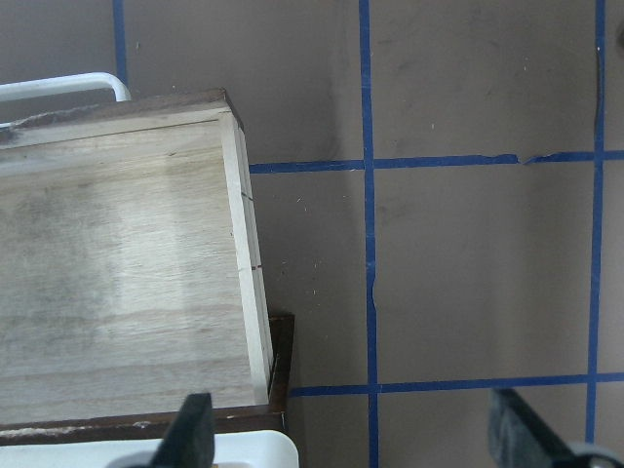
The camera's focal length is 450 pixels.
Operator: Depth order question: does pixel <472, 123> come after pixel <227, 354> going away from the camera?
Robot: yes
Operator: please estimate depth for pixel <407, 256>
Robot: About 47.3 cm from the camera.
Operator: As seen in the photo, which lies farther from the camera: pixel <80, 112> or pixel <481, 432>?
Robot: Farther: pixel <481, 432>
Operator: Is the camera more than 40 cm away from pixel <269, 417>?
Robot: no
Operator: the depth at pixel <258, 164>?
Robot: That's 46.2 cm.
